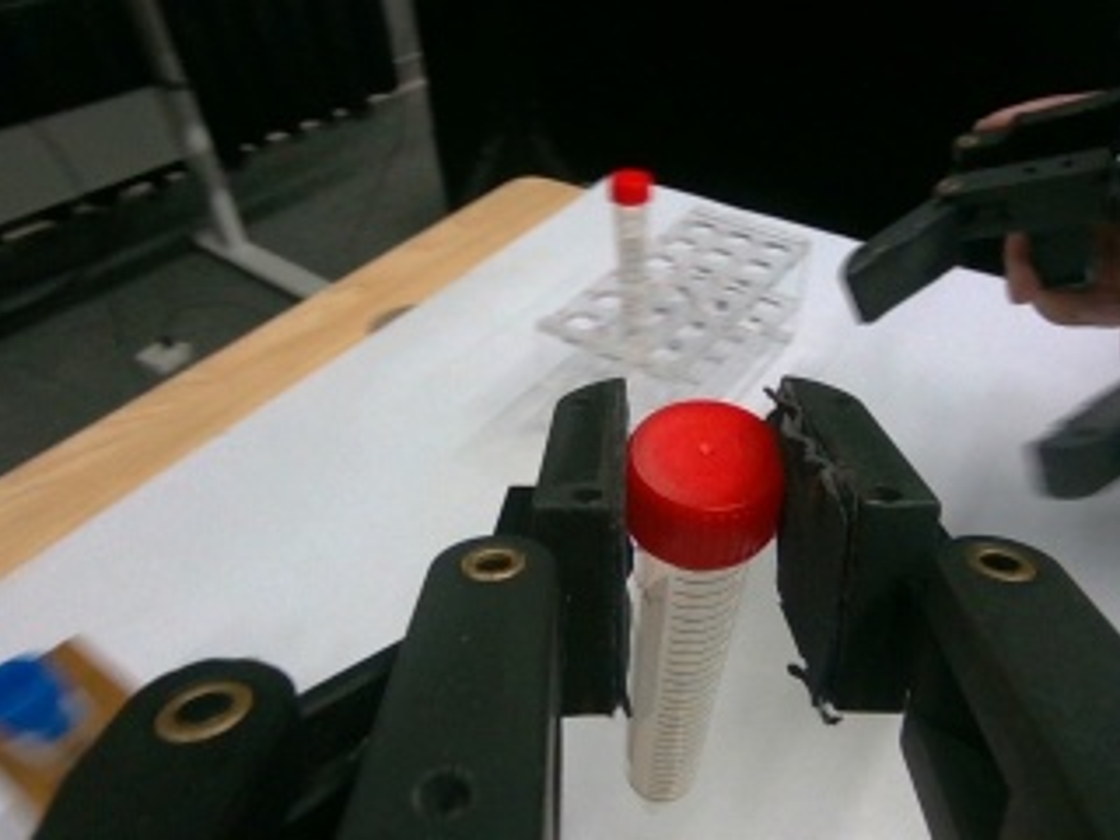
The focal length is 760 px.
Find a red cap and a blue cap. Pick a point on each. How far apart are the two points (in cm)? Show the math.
Red cap: at (705, 470), depth ≈ 8.9 cm
Blue cap: at (19, 694), depth ≈ 17.6 cm
Difference in the image plane ≈ 16.2 cm
Depth difference = 17.6 - 8.9 = 8.7 cm
Distance = sqrt(difference in the image plane^2 + depth difference^2) = sqrt(16.2^2 + 8.7^2) = 18.4 cm
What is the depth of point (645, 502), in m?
0.088
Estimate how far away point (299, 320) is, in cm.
54.1
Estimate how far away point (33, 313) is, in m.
1.603
